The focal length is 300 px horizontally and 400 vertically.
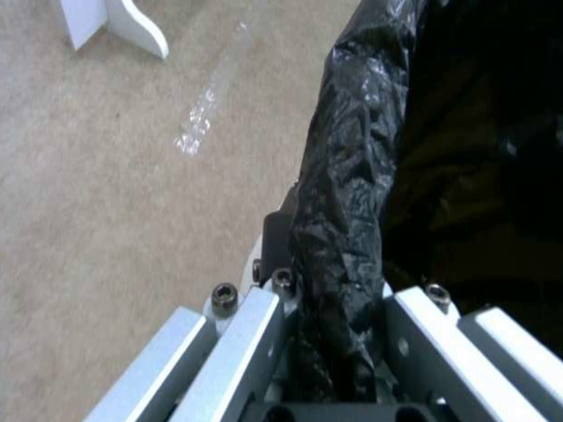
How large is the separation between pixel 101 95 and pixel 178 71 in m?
0.163

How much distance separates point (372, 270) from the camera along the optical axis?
9.1 centimetres

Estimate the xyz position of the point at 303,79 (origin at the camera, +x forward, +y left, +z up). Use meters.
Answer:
(0.763, -0.057, 0.255)

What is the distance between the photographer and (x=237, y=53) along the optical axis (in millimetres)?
744

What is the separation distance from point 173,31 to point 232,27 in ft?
0.500

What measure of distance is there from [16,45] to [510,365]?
2.726 feet

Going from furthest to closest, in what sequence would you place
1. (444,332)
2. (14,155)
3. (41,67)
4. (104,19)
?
1. (104,19)
2. (41,67)
3. (14,155)
4. (444,332)

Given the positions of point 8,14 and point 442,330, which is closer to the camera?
point 442,330

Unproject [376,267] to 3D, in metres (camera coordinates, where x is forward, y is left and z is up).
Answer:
(0.092, -0.029, -0.013)

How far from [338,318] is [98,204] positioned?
0.530 metres

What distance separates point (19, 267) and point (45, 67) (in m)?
0.330

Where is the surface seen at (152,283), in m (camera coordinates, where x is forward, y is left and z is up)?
(0.471, 0.205, -0.087)

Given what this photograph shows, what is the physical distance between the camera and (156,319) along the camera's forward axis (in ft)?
1.478

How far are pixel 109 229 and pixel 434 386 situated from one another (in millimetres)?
527

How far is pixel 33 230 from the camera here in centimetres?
45.8

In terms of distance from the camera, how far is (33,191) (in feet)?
1.584

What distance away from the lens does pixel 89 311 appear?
43.2 cm

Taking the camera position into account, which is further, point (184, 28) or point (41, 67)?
point (184, 28)

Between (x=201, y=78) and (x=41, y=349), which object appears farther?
(x=201, y=78)

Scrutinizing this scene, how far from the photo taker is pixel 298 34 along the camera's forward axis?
83.7 centimetres

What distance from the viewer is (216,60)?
0.716m

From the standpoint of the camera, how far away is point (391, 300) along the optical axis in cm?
8.7

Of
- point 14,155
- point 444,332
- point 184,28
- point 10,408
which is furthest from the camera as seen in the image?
point 184,28
